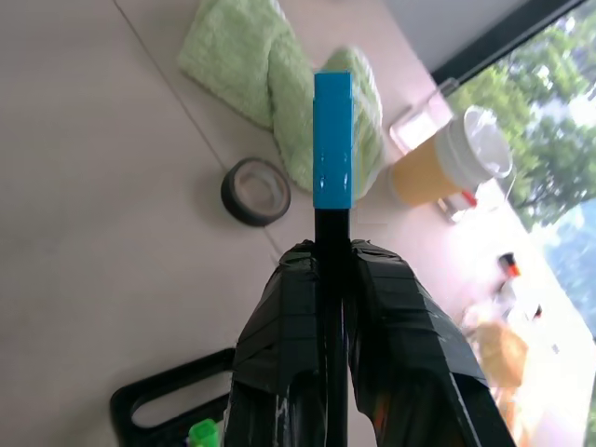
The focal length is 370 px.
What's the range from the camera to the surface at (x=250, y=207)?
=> 27 centimetres
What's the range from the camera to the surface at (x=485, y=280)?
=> 44 centimetres
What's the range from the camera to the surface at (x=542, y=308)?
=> 49 centimetres
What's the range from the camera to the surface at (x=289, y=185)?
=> 30 centimetres
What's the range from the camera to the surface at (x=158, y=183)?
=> 25 centimetres
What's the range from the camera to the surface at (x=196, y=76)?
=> 29 centimetres
